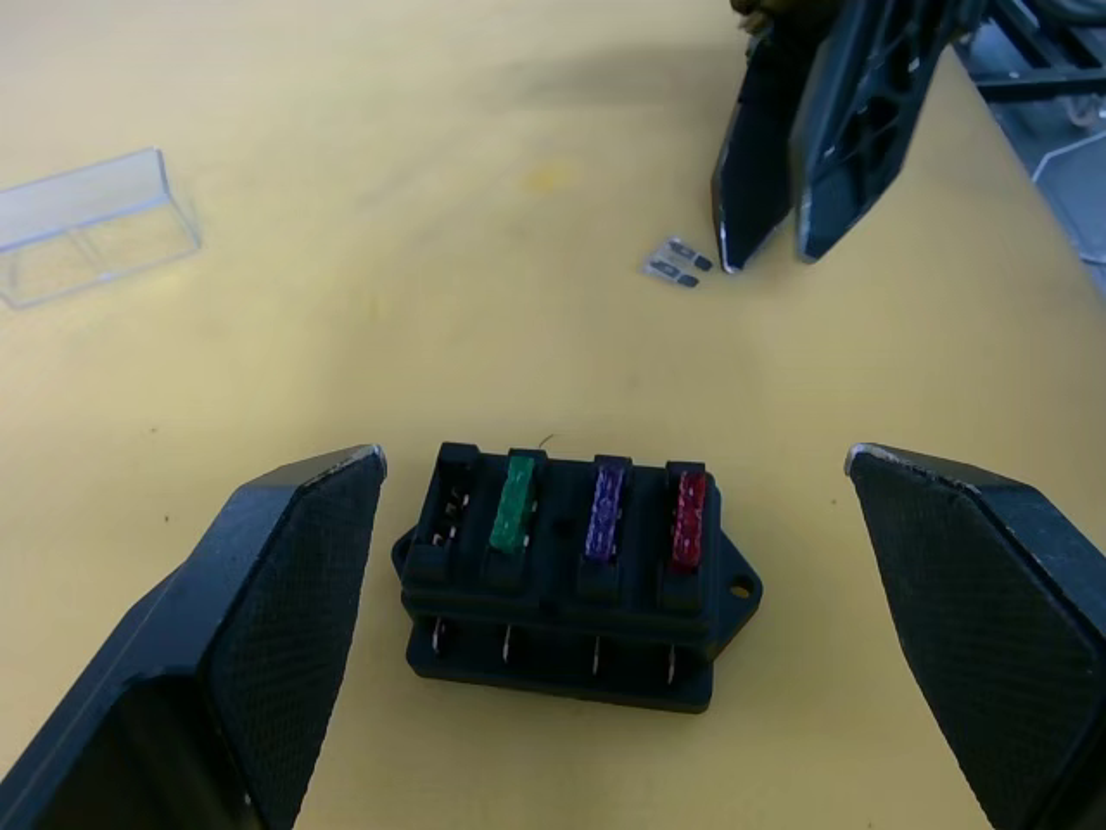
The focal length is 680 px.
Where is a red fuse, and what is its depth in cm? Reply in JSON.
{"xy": [693, 483], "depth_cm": 13.3}
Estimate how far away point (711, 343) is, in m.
0.197
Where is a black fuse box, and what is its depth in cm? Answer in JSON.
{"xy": [590, 580], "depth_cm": 12.3}
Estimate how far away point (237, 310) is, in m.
0.218
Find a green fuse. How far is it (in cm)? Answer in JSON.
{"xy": [512, 517], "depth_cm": 13.1}
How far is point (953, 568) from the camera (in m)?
0.077
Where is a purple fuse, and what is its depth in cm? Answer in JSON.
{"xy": [609, 485], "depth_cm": 13.3}
